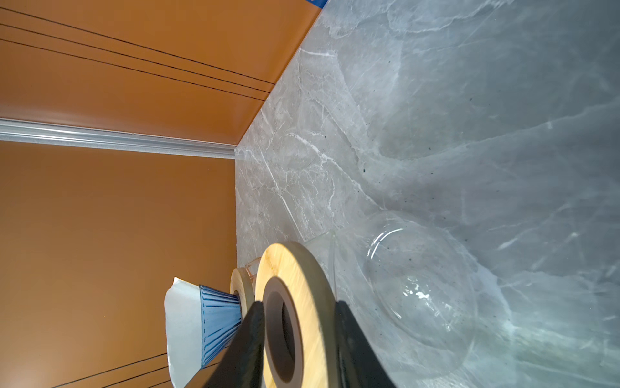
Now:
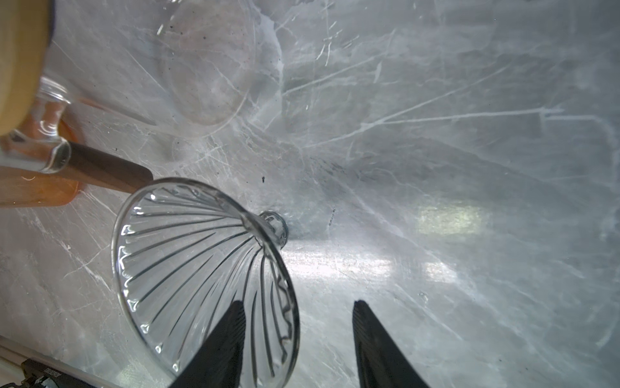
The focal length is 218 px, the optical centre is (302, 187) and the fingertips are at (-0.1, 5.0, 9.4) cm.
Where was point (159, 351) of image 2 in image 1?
out of view
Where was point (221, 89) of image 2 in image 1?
[428, 311]
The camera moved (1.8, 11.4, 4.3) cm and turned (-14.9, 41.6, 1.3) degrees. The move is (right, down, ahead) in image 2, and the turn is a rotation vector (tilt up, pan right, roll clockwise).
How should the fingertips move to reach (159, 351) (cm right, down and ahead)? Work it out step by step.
In image 1: out of view, so can't triangulate
Depth by eye ≈ 12.4 cm
Right of the camera ≈ -8.2 cm
Down from the camera ≈ 8.8 cm
Offset = (right, down, depth) − fingertips = (-8.2, 8.8, 12.4) − (-0.1, 5.0, 9.4) = (-8.1, 3.8, 3.0) cm
Between the fingers? no
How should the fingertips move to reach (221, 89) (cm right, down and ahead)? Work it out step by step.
In image 1: (428, 311)
Lens distortion: small, but non-square pixels can throw off triangulation
Depth by eye ≈ 17.4 cm
Right of the camera ≈ -6.5 cm
Down from the camera ≈ -7.3 cm
Offset = (right, down, depth) − fingertips = (-6.5, -7.3, 17.4) − (-0.1, 5.0, 9.4) = (-6.4, -12.3, 8.0) cm
Between the fingers? no
